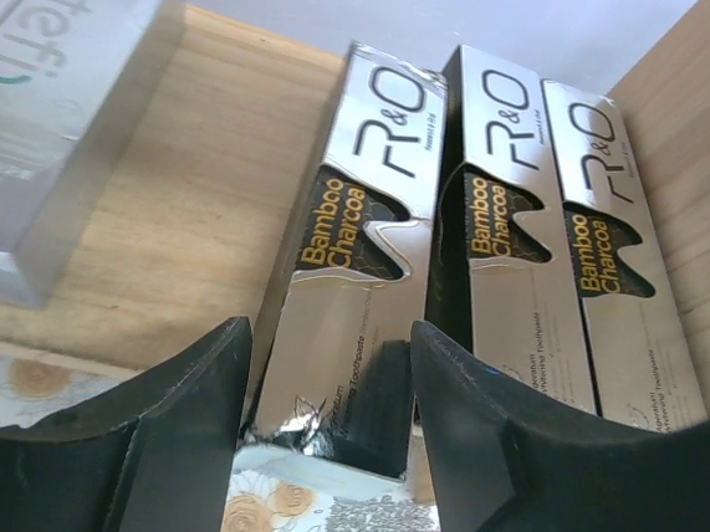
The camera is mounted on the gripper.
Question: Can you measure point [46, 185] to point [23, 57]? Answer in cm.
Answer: 5.4

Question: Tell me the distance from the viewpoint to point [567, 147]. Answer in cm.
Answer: 23.2

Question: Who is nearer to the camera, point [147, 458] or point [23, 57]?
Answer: point [147, 458]

